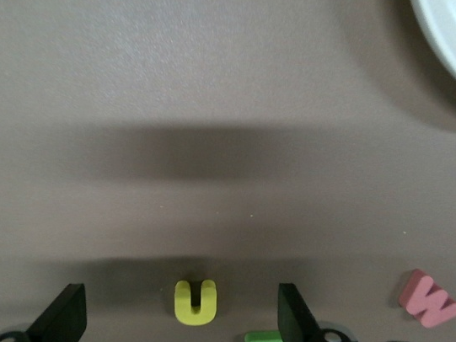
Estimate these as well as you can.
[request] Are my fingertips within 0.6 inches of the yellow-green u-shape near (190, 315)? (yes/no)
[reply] No
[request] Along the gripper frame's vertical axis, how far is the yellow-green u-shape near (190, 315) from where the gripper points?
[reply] Down 0.9 inches
